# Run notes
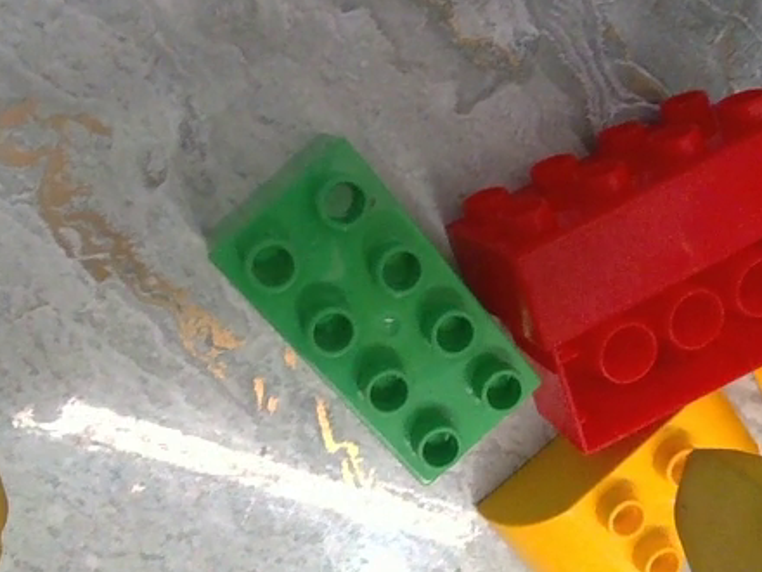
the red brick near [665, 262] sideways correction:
59mm right
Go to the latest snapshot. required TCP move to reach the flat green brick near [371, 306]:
6mm right / 7mm up / 38mm forward
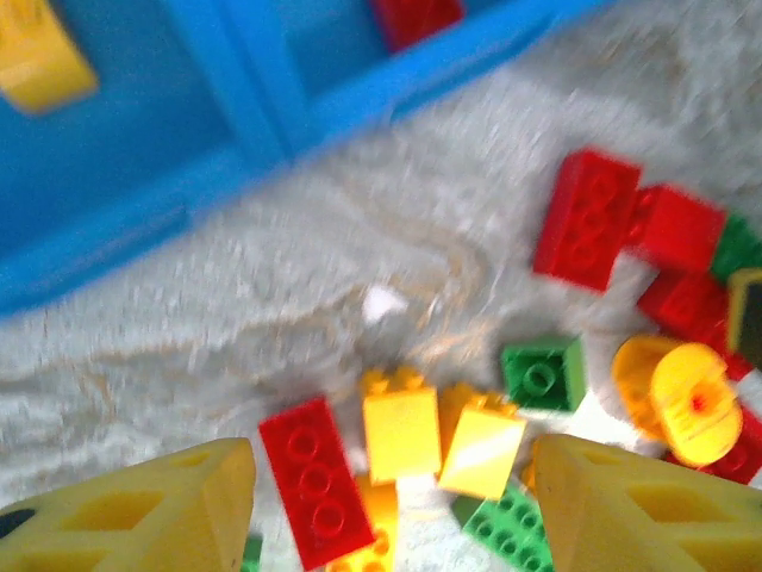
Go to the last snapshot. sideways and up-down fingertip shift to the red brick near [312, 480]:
34mm left / 90mm down
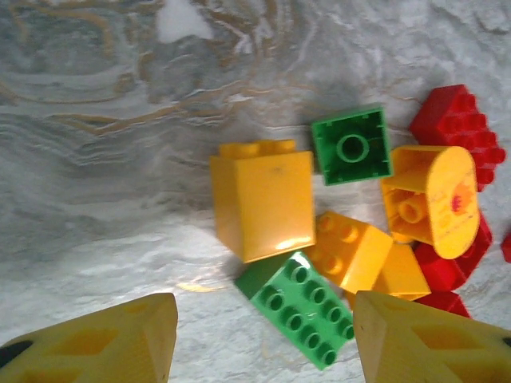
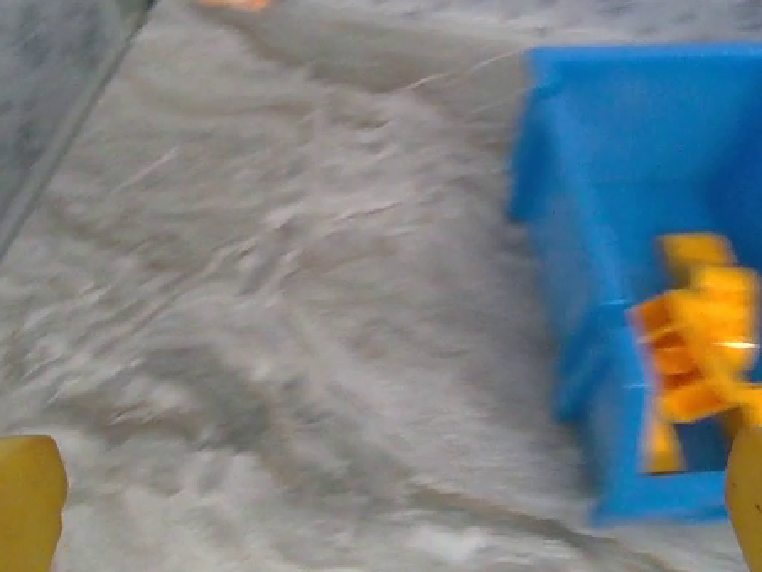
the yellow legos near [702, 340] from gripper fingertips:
298mm
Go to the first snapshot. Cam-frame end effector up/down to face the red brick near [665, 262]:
up
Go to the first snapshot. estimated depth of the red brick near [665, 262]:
120mm
